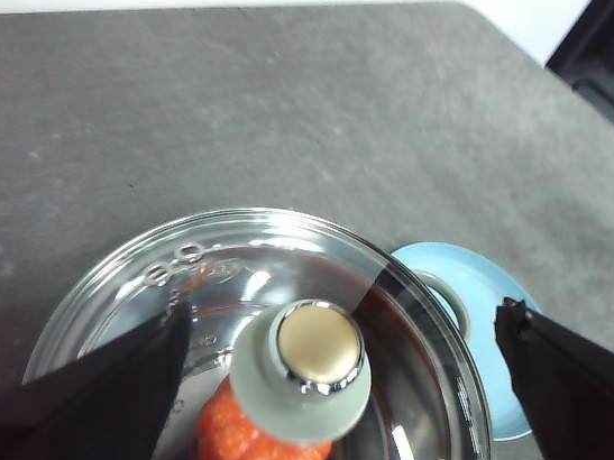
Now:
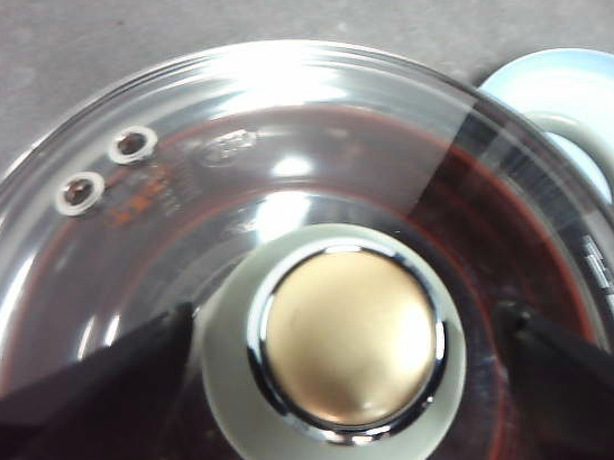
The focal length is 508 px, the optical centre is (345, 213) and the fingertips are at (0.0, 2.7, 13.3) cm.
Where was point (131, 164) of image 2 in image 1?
[189, 261]
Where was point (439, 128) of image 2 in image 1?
[365, 275]
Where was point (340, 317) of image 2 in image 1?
[316, 332]
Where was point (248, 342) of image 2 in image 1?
[269, 340]
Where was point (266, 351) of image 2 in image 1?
[279, 343]
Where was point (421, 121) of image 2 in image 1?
[354, 269]
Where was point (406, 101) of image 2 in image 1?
[347, 256]
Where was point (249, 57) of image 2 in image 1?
[257, 216]
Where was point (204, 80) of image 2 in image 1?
[231, 224]
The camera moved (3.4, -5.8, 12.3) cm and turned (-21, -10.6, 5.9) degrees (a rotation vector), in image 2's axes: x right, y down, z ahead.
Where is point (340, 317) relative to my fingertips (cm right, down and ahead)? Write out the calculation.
Same point in image 1: (316, 332)
Lens distortion: small
With the camera's turn undone = (316, 332) rotated by (21, 10.6, -5.9) degrees = (414, 141)
Parallax in y = 141 - 317 = -176 px
Pixels from centre = 141 - 213 = -72 px
Depth = (focal length × move down - pixels from centre × move ahead) / parallax = (508 × (-5.8) - (-72) × 12.3) / (-176) = (-2946.4 - (-885.6)) / (-176) = -2060.8 / (-176) = 11.7 cm
Right of the camera = (x - centre x) × depth / focal length = (340 - 345) × 11.7 / 508 = -0.1 cm
Down from the camera = (y - centre y) × depth / focal length = (317 - 213) × 11.7 / 508 = 2.4 cm
From the fingertips = (right, down, depth) - fingertips = (-0.1, 2.4, 11.7) - (0.0, 2.7, 13.3) = (-0.1, -0.3, -1.6) cm
Would closing now pinch that exact spot? yes
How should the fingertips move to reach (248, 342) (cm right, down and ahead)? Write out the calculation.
Same point in image 1: (269, 340)
Lens distortion: small
With the camera's turn undone = (269, 340) rotated by (21, 10.6, -5.9) degrees = (369, 153)
Parallax in y = 153 - 342 = -189 px
Pixels from centre = 153 - 213 = -60 px
Depth = (focal length × move down - pixels from centre × move ahead) / parallax = (508 × (-5.8) - (-60) × 12.3) / (-189) = (-2946.4 - (-738)) / (-189) = -2208.4 / (-189) = 11.7 cm
Right of the camera = (x - centre x) × depth / focal length = (248 - 345) × 11.7 / 508 = -2.2 cm
Down from the camera = (y - centre y) × depth / focal length = (342 - 213) × 11.7 / 508 = 3.0 cm
From the fingertips = (right, down, depth) - fingertips = (-2.2, 3.0, 11.7) - (0.0, 2.7, 13.3) = (-2.2, 0.3, -1.6) cm
Would closing now pinch that exact spot? maybe
